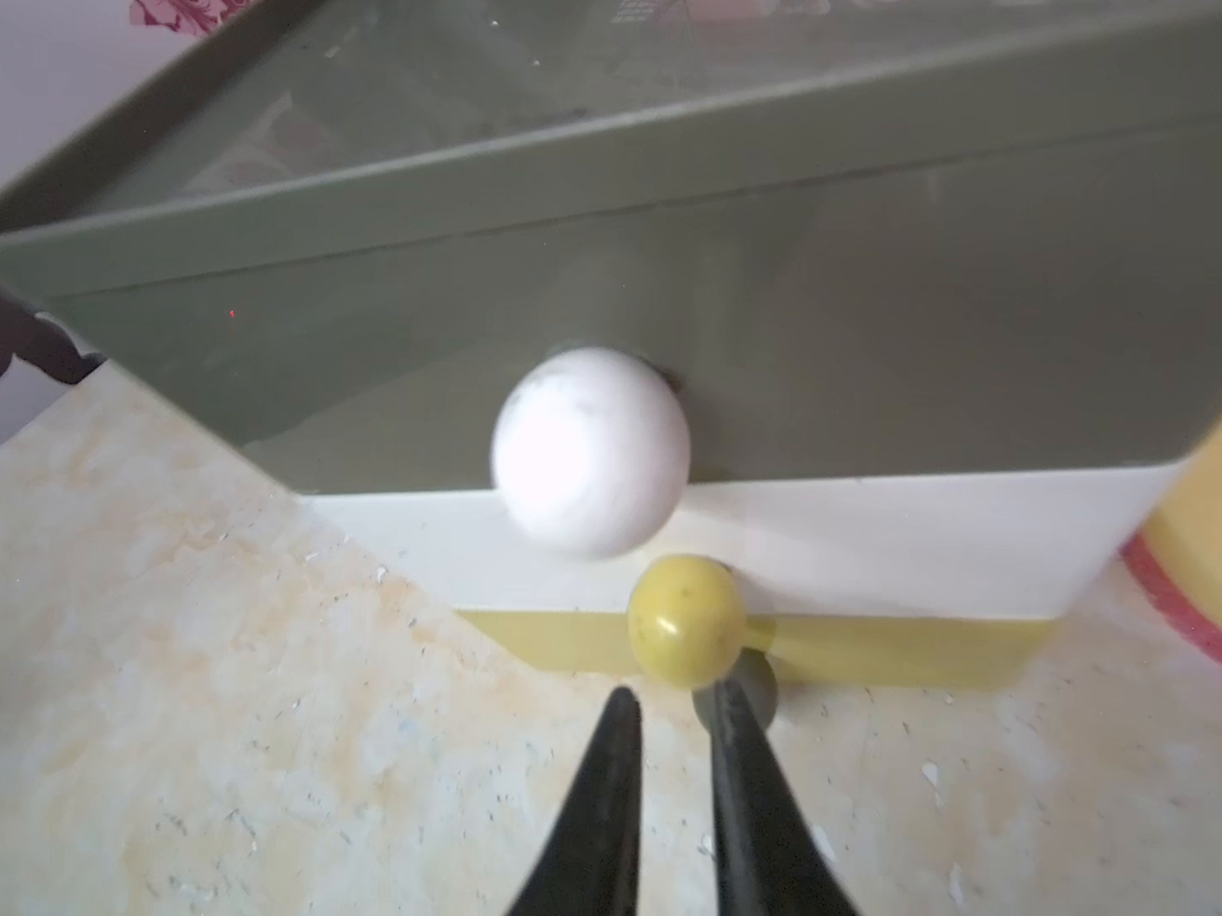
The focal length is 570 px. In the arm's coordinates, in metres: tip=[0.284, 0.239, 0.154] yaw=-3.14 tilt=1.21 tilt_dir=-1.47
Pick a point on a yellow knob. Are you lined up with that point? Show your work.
Yellow knob: at (686, 632)
Spot straight below the gripper: (779, 837)
Gap right in the picture ≈ -0.004 m
Gap up in the picture ≈ 0.022 m
Picture right, in the arm's axes = (cos(yaw), sin(yaw)) = (cos(-3.14), sin(-3.14)) = (-1.000, -0.002)
Picture up, in the arm's axes = (-sin(yaw), cos(yaw)) = (0.002, -1.000)
Move = gap right × picture right + gap up × picture up = -0.004 × (-1.000, -0.002) + 0.022 × (0.002, -1.000) = (0.004, -0.022) m
Goal = tip + move = (0.284, 0.239) + (0.004, -0.022) = (0.288, 0.217) m
Length of the move = √(0.004² + (-0.022)²) = 0.022 m
Lined up (within 0.02 m)? 0.022 ≥ 0.02, so no
